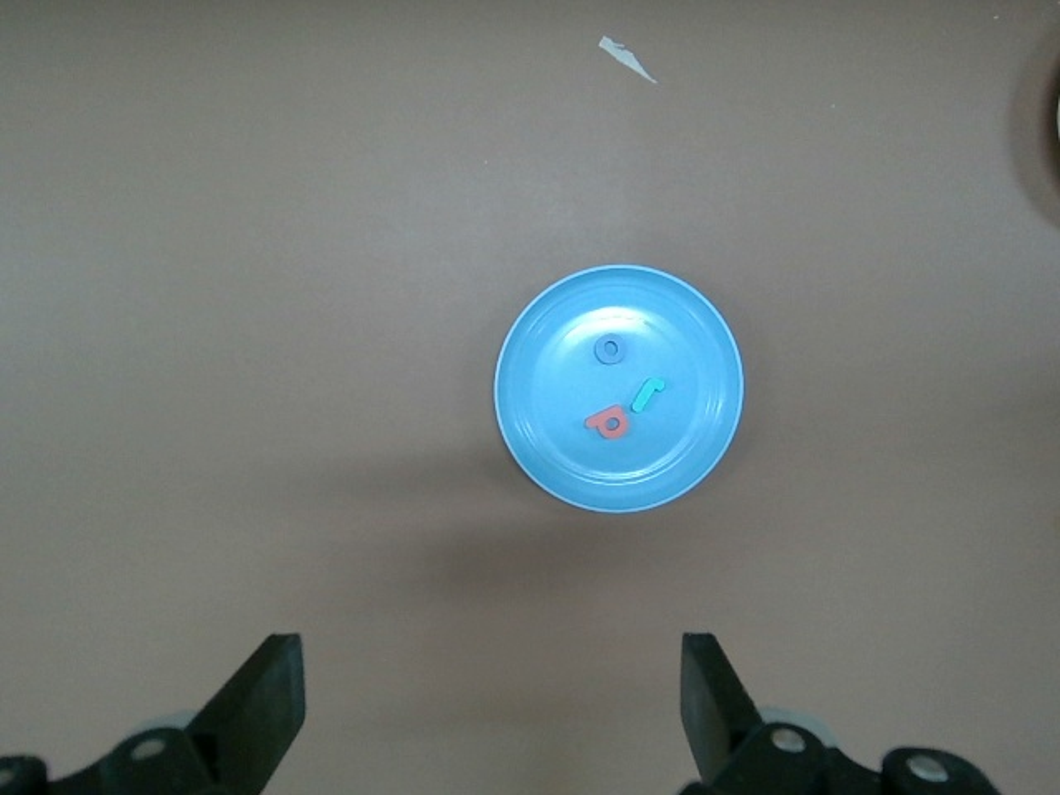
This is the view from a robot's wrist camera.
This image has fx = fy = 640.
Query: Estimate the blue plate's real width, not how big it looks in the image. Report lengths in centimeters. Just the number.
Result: 19.8
